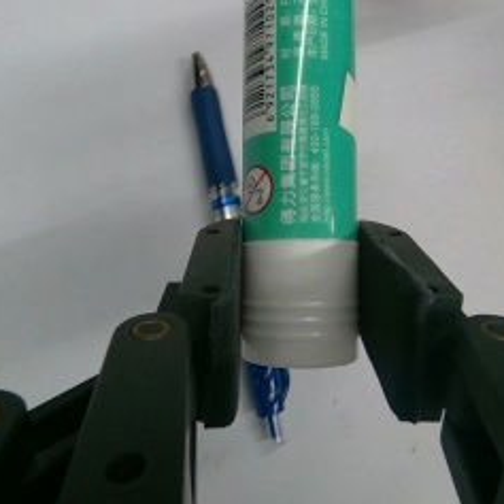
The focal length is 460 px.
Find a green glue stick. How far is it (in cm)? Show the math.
Position in the image: (300, 226)
Endpoints: (243, 183), (354, 183)
Size in the image = 354 − 243 = 111 px
Actual size ≈ 2.3 cm
Distance = focal length × actual size ÷ size in the image = 460 × 2.3 ÷ 111 = 9.5 cm
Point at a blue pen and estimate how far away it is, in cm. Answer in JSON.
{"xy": [269, 377], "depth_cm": 16.8}
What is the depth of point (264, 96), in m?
0.095
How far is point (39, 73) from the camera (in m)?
0.165
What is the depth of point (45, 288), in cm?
15.5
